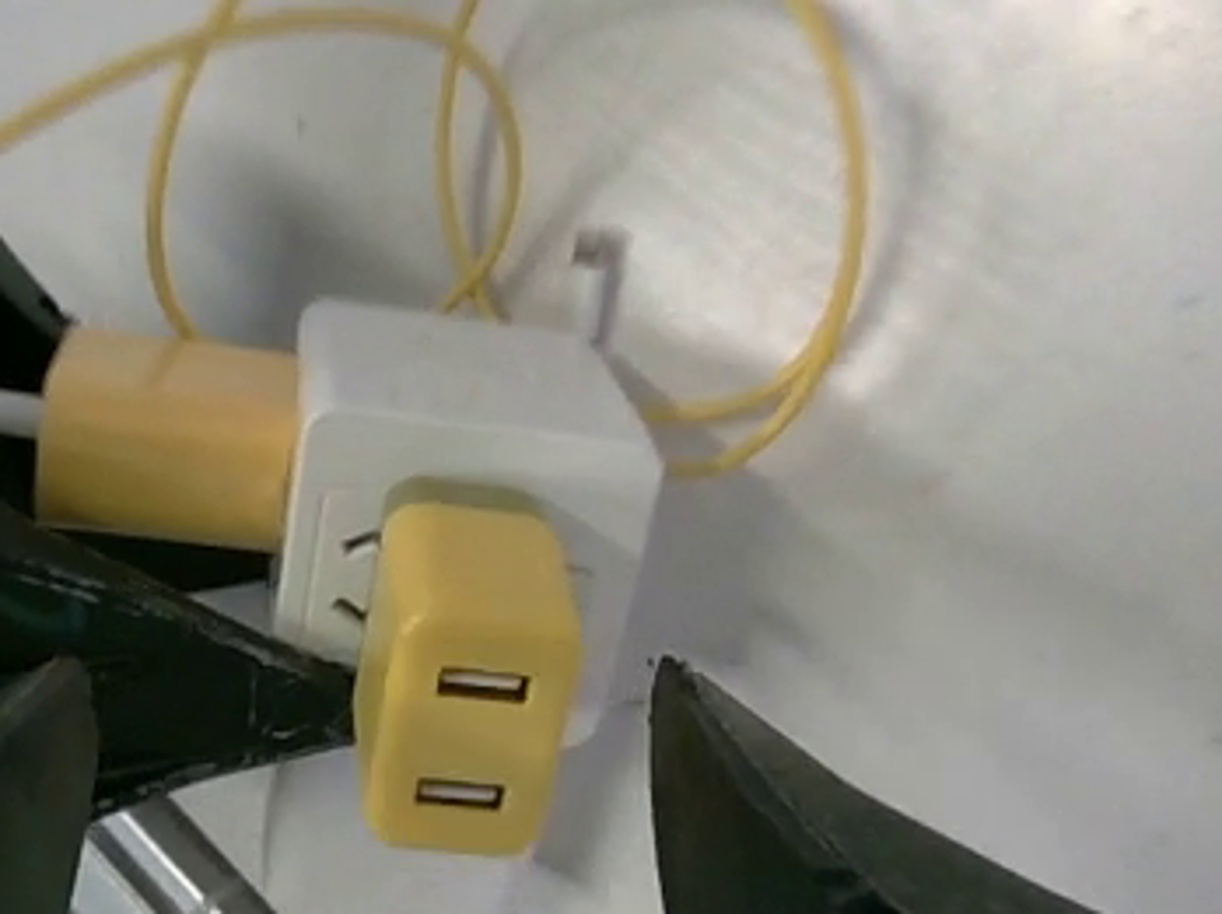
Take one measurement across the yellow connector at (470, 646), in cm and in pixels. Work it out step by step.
Physical span ≈ 5.1 cm
Endpoints: (445, 847), (488, 503)
Apparent span = sqrt((488 - 445)^2 + (847 - 503)^2) = 347 px
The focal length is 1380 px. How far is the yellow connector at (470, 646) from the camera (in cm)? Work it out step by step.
Depth = focal length * physical span / apparent span = 1380 * 5.1 / 347 = 20.3 cm
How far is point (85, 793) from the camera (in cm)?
14.7
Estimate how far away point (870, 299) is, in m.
0.25
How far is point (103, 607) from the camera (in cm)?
21.5
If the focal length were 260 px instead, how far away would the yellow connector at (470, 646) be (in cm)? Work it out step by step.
Depth = focal length * physical span / apparent span = 260 * 5.1 / 347 = 3.8 cm
